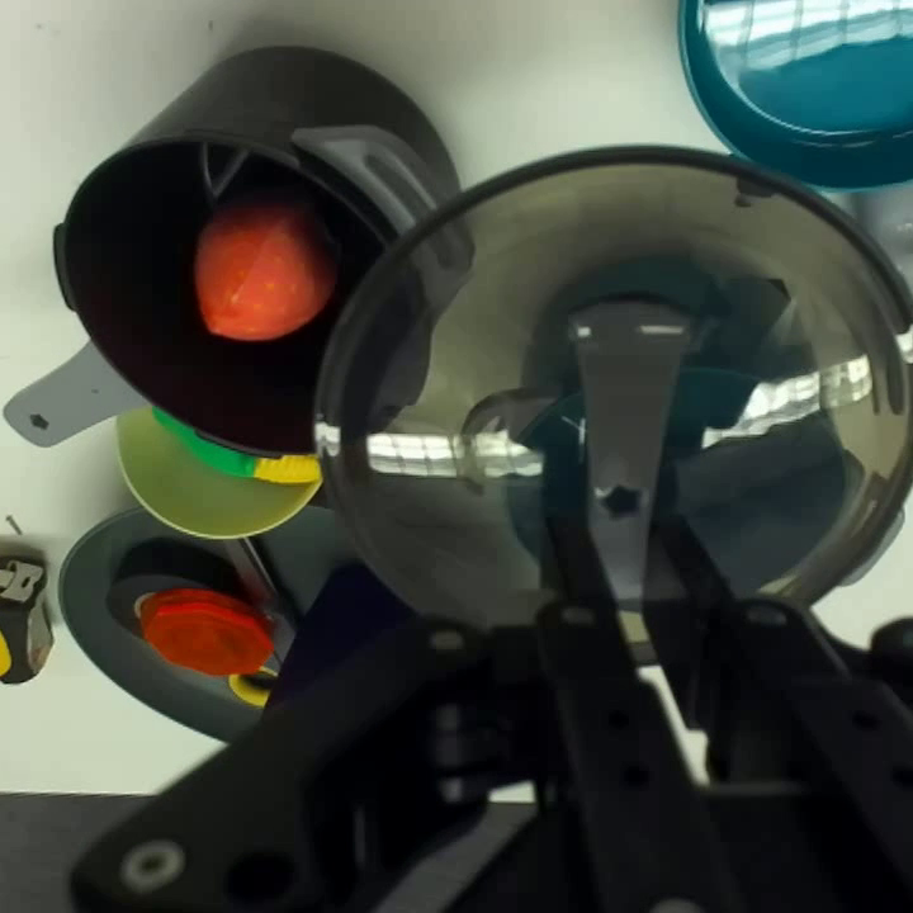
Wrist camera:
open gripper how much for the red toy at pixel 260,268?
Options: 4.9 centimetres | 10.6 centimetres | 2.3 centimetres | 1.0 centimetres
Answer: 4.9 centimetres
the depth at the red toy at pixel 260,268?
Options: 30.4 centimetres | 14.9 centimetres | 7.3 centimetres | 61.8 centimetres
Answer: 30.4 centimetres
